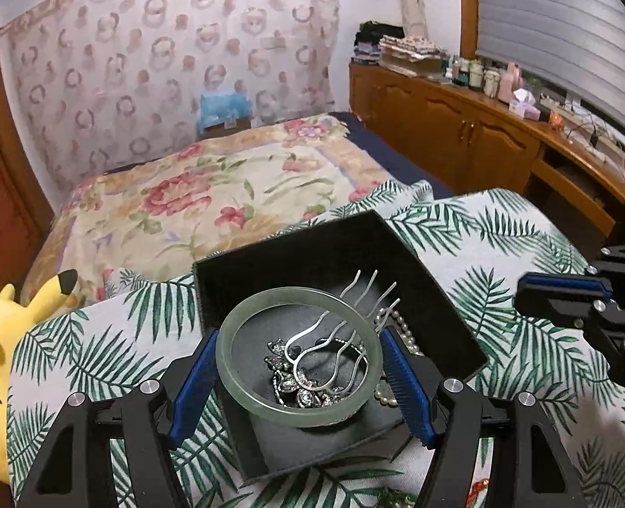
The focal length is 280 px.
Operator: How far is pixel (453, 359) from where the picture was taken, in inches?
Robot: 5.3 in
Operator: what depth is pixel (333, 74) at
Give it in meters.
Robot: 1.762 m
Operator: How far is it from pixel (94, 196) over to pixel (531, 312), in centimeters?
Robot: 132.0 cm
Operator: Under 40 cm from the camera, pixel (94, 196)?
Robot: no
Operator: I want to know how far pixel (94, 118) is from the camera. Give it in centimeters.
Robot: 122.2 cm
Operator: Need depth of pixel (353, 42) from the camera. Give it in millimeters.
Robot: 1627 mm
